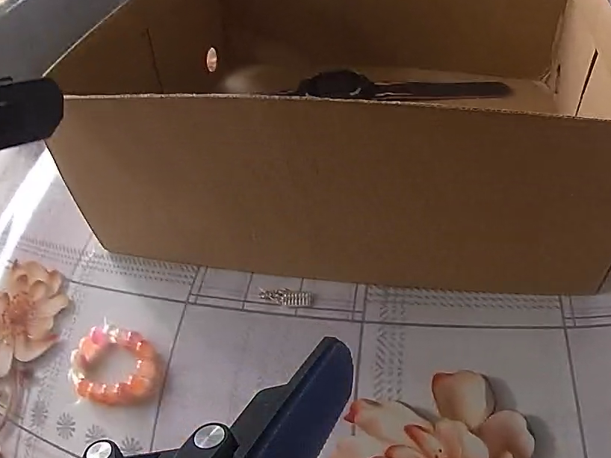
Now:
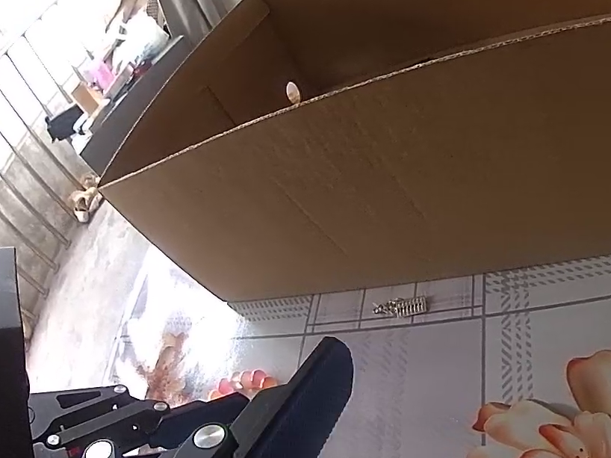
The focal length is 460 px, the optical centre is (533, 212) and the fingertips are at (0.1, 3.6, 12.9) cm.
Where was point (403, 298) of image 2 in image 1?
[289, 290]
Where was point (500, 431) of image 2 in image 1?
[369, 425]
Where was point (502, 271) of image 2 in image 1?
[383, 286]
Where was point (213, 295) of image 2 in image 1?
[98, 241]
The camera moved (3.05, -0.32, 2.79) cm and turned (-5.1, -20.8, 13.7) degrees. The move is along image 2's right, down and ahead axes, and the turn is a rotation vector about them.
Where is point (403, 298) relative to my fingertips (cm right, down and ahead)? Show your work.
Match in image 1: (289, 290)
Lens distortion: too large to triangulate
Depth ≈ 21.2 cm
Right of the camera ≈ -6.2 cm
Down from the camera ≈ 4.1 cm
From the fingertips = (right, down, depth) − fingertips = (-6.2, 4.1, 21.2) − (0.1, 3.6, 12.9) = (-6.3, 0.5, 8.3) cm
Would the fingertips close on that exact spot? no
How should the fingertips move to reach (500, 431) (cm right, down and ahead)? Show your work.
Match in image 1: (369, 425)
Lens distortion: too large to triangulate
Depth ≈ 16.3 cm
Right of the camera ≈ -1.3 cm
Down from the camera ≈ 8.4 cm
From the fingertips = (right, down, depth) − fingertips = (-1.3, 8.4, 16.3) − (0.1, 3.6, 12.9) = (-1.4, 4.8, 3.4) cm
Would the fingertips close on that exact spot? no
